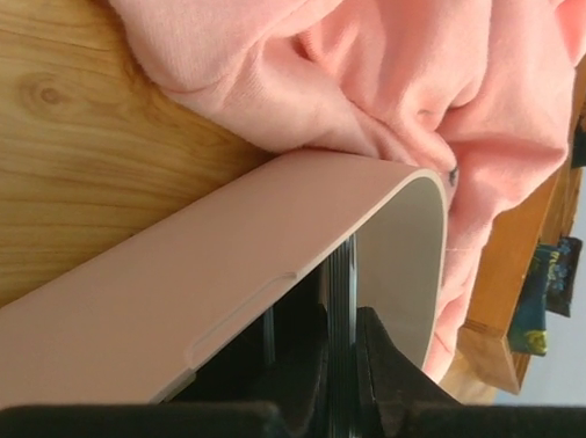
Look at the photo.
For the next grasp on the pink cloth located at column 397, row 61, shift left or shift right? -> Right.
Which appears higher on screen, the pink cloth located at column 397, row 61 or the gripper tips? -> The pink cloth located at column 397, row 61.
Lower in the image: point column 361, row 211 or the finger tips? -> The finger tips.
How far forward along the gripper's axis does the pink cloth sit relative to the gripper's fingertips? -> Roughly 4.3 centimetres.
